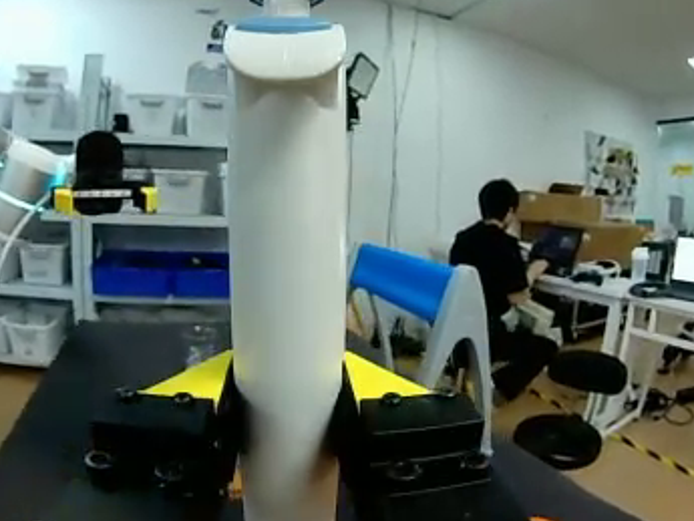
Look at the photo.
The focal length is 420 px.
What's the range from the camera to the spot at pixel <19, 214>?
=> 521 mm or so.
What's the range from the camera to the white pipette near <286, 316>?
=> 80 mm or so.
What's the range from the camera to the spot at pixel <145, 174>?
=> 1968 mm or so.
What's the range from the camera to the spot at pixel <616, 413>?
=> 1791 mm or so.
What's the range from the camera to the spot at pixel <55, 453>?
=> 413 mm or so.
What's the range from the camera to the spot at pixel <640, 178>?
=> 4440 mm or so.
